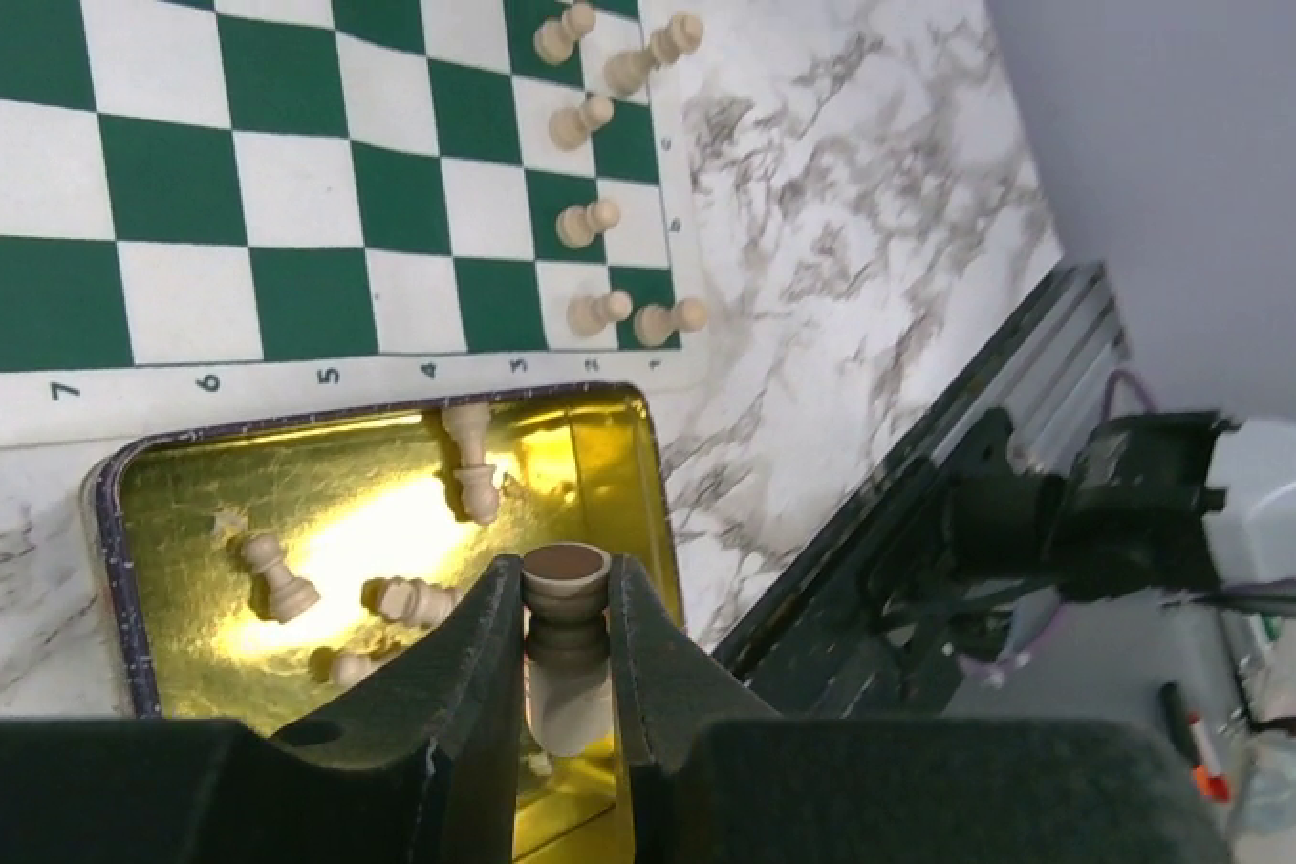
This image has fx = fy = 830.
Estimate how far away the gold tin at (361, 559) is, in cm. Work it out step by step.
Actual size ≈ 17.3 cm
Endpoints: (112, 600), (665, 511)
Size in pixels = √((665 - 112)² + (600 - 511)²) = 560 px
Distance = focal length × actual size / size in pixels = 830 × 17.3 / 560 = 25.6 cm
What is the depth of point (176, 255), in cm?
24.8
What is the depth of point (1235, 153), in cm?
57.0
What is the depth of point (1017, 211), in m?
0.601
